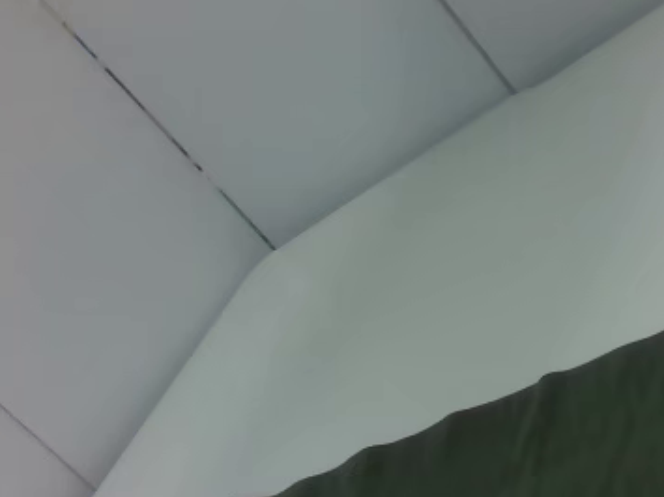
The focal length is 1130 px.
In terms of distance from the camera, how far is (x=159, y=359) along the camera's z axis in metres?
1.18

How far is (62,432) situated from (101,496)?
0.09 m

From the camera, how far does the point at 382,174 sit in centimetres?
118.7

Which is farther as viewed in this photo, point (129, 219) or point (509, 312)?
point (129, 219)

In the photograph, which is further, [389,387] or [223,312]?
[223,312]

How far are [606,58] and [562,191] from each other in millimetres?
214

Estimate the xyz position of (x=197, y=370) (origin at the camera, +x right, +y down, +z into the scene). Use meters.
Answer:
(-0.135, 0.123, 1.137)

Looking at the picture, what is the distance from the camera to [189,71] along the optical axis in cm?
122.0

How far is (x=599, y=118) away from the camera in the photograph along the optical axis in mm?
839

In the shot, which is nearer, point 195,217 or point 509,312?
point 509,312

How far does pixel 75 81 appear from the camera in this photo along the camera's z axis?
1237mm

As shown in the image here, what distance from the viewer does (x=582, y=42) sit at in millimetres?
1000

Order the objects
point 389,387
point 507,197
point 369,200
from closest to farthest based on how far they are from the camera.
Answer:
1. point 389,387
2. point 507,197
3. point 369,200

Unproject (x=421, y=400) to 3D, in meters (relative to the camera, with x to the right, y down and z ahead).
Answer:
(0.053, 0.091, 0.669)

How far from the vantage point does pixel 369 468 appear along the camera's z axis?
2.118 feet

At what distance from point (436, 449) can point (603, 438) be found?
129mm

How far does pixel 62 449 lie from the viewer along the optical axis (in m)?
1.07

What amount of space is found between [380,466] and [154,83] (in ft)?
2.35

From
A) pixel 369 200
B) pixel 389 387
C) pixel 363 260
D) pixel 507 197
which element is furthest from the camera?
pixel 369 200

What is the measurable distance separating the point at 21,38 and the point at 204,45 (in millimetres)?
190

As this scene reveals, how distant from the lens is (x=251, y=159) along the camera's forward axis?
1.26 meters

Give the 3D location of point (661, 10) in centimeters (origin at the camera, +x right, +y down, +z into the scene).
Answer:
(26.9, -19.4, 93.7)

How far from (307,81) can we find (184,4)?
14.5cm
